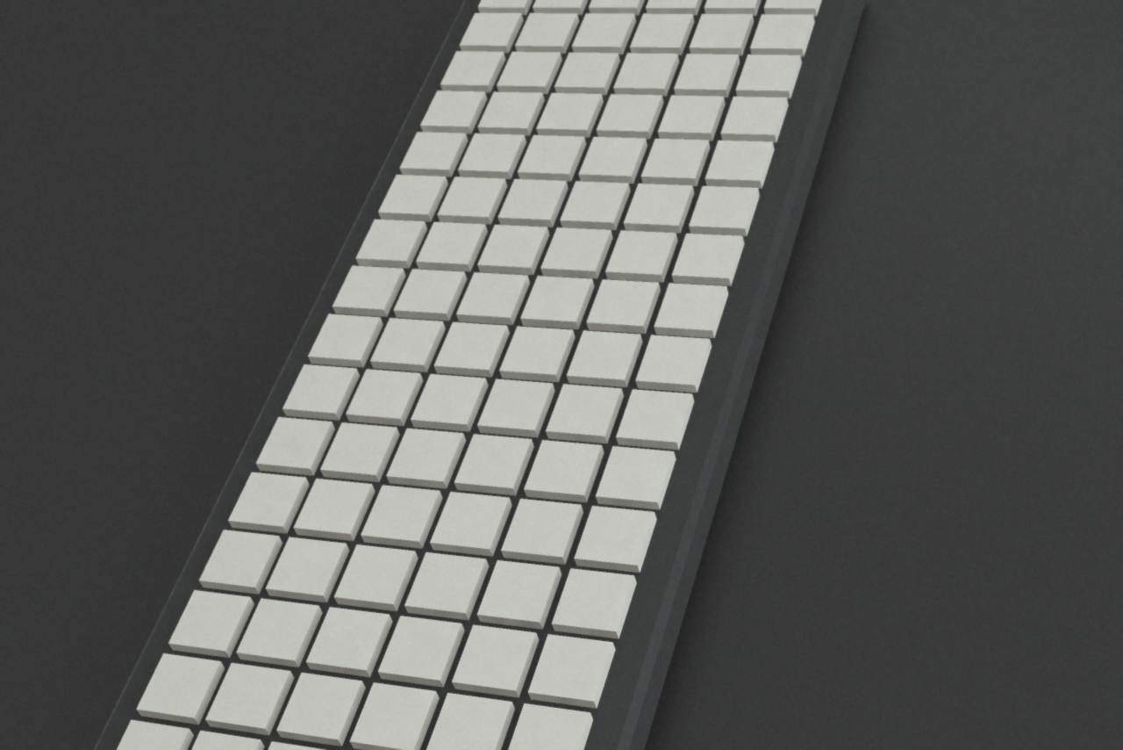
Find the depth of the keyboard located at (509, 394). I need it in mm. No need to be exact. Digits only.
Answer:
505
Estimate depth: the point at (634, 347). I need it in mm. No need to be exact. Digits only.
Answer:
506
The point at (711, 434) is how far from the camera in mm? No need to be exact. Digits only.
Answer:
484
Determine whether the point at (984, 59) is positioned farther from the camera than the point at (934, 646).
Answer:
Yes
distance camera the point at (453, 573)
I need it in mm. No need to be exact. Digits only.
Answer:
469
How far is the point at (343, 647) from where the picture was taken in mm? No need to be exact. Digits only.
Answer:
461
How far off is the keyboard located at (509, 394) from the point at (711, 434) in mm? No need to be exact. Digits only.
Answer:
56
